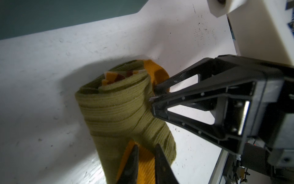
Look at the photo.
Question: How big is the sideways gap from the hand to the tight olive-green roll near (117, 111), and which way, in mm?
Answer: 25 millimetres left.

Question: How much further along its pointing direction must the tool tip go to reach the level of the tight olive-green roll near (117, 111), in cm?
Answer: 1.3 centimetres.

